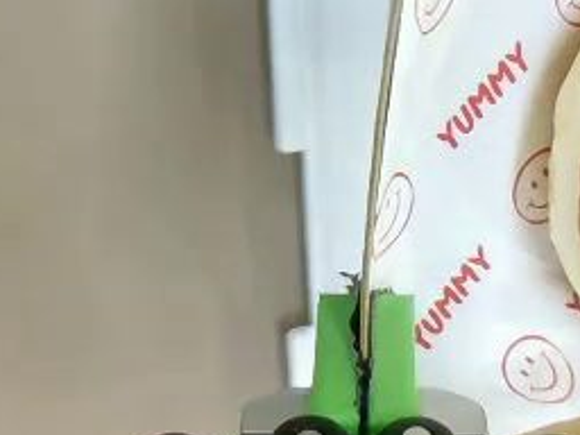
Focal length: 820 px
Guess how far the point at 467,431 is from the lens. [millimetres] Roughly 111 millimetres from the viewpoint.
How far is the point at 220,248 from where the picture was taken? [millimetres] About 447 millimetres from the camera.
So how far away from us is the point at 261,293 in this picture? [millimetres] That's 459 millimetres.
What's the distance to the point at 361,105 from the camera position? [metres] Around 0.440 metres.
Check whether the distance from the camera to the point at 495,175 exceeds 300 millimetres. no
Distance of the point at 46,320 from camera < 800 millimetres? yes
